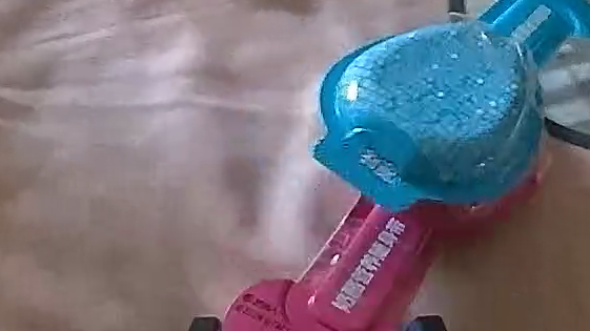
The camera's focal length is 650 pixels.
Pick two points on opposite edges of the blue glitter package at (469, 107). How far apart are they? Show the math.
Actual size ≈ 3.8 cm
Edges: (422, 27), (516, 185)
Size in the image = sqrt((516 - 422)^2 + (185 - 27)^2) = 184 px
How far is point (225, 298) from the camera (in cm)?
12.8
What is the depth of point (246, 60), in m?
0.167
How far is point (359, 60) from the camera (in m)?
0.127
